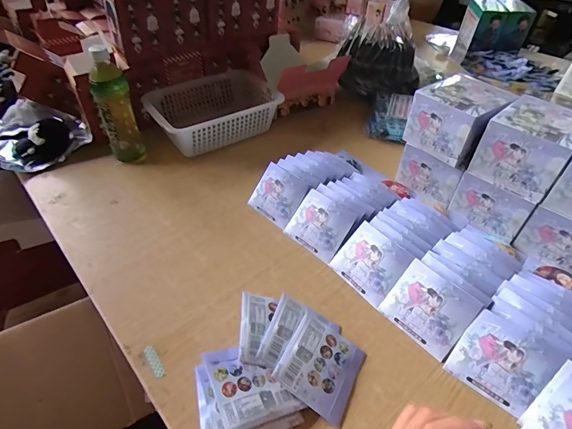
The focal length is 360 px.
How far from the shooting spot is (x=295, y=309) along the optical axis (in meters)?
0.458

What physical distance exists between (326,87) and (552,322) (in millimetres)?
612

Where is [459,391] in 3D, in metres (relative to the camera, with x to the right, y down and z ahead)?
(0.196, 0.201, 0.424)

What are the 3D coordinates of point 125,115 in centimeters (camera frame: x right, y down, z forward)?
(-30.3, -18.8, 65.6)

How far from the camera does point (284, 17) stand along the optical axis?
1143 millimetres

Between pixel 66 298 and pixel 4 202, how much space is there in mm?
222

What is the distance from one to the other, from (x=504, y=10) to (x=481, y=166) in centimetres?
81.5

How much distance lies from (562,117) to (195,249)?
1.806ft

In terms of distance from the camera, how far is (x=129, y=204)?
2.004 feet

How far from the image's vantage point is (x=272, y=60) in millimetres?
843

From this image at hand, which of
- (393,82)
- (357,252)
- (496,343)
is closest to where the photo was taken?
(496,343)

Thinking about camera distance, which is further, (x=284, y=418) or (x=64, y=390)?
(x=64, y=390)

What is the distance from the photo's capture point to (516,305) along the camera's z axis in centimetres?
44.7

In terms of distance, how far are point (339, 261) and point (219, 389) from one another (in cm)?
24.4

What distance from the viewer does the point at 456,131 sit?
0.546 metres

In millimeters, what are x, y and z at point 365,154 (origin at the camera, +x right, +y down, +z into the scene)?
(162, -125, 749)

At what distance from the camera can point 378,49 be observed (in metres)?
0.804

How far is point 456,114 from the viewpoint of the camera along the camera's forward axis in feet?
1.761

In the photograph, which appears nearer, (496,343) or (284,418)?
(284,418)

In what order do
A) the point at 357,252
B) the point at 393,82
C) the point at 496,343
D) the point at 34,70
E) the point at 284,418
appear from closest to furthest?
the point at 284,418 < the point at 496,343 < the point at 357,252 < the point at 34,70 < the point at 393,82

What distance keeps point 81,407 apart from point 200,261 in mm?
307

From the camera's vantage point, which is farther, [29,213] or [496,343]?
[29,213]

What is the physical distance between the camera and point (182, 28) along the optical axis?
0.710 metres
